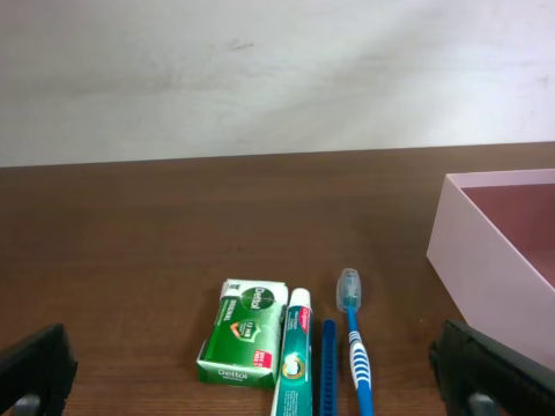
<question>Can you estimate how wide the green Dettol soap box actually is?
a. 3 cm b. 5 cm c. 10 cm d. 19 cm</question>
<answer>b</answer>
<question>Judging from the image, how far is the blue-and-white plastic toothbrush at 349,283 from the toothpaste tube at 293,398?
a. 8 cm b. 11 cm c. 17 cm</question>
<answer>b</answer>
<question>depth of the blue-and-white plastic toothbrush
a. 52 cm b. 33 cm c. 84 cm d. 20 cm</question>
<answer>b</answer>
